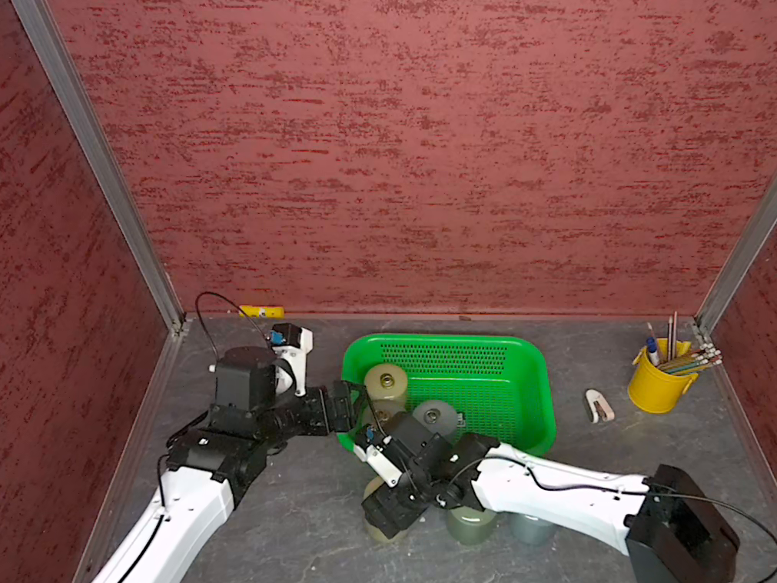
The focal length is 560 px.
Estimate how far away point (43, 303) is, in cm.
83.5
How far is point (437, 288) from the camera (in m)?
1.214
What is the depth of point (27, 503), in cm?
80.5
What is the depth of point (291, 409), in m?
0.686
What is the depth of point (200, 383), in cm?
111.9
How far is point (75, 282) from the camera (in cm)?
91.3
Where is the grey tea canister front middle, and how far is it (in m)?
(445, 418), 0.953 m
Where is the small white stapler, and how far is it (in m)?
(594, 398), 1.073 m
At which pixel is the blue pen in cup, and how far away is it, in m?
(652, 346), 1.032 m
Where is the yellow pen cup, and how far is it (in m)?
(657, 387), 1.026 m
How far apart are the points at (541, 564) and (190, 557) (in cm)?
57.4
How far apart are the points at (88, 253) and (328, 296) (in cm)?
46.5
